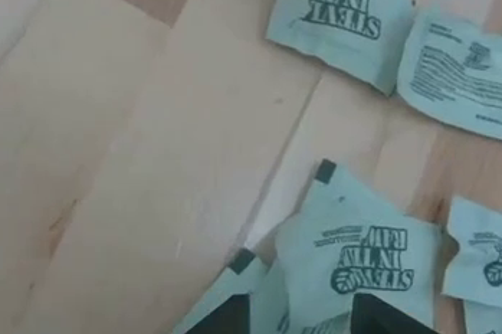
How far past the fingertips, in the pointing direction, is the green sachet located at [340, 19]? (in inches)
That'd be 2.2 in.

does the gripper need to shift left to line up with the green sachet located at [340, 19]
No.

